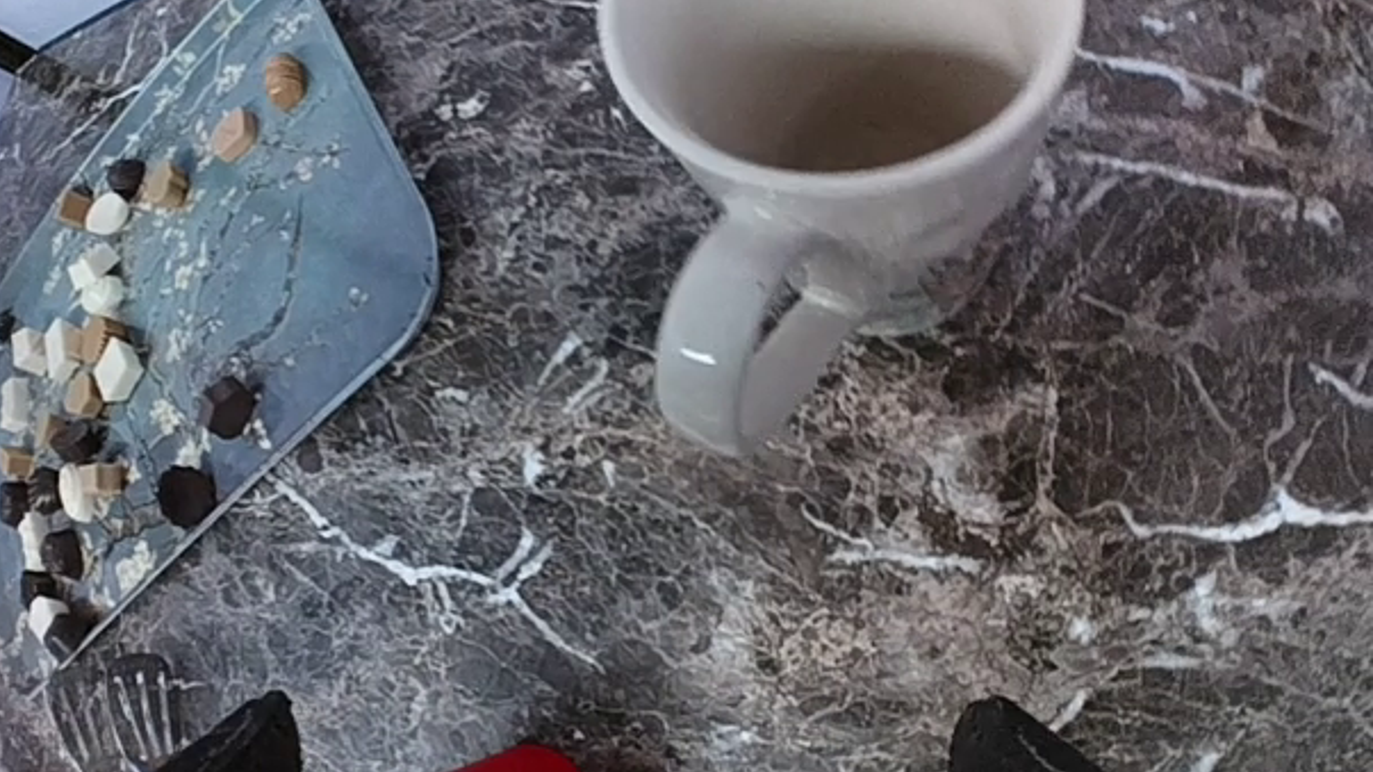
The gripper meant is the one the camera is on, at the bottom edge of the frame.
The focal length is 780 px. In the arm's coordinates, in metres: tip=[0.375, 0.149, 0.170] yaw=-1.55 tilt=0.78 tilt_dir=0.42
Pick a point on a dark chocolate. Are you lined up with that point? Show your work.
Dark chocolate: pixel (185, 493)
Going straight down, the gripper lands at: (804, 637)
Gap right in the picture ≈ -0.280 m
Gap up in the picture ≈ 0.049 m
Picture right, in the arm's axes = (cos(yaw), sin(yaw)) = (cos(-1.55), sin(-1.55)) = (0.021, -1.000)
Picture up, in the arm's axes = (-sin(yaw), cos(yaw)) = (1.000, 0.021)
Move = gap right * picture right + gap up * picture up = -0.280 * (0.021, -1.000) + 0.049 * (1.000, 0.021) = (0.043, 0.281) m
New position = tip + move = (0.375, 0.149) + (0.043, 0.281) = (0.418, 0.430) m
Length of the move = sqrt(0.043^2 + 0.281^2) = 0.284 m
Lined up (within 0.02 m)? 0.284 >= 0.02, so no
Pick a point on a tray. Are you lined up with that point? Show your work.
Tray: pixel (288, 278)
Going straight down, the gripper lands at: (804, 637)
Gap right in the picture ≈ -0.232 m
Gap up in the picture ≈ 0.152 m
Picture right, in the arm's axes = (cos(yaw), sin(yaw)) = (cos(-1.55), sin(-1.55)) = (0.021, -1.000)
Picture up, in the arm's axes = (-sin(yaw), cos(yaw)) = (1.000, 0.021)
Move = gap right * picture right + gap up * picture up = -0.232 * (0.021, -1.000) + 0.152 * (1.000, 0.021) = (0.147, 0.235) m
New position = tip + move = (0.375, 0.149) + (0.147, 0.235) = (0.522, 0.384) m
Length of the move = sqrt(0.147^2 + 0.235^2) = 0.277 m
Lined up (within 0.02 m)? 0.277 >= 0.02, so no
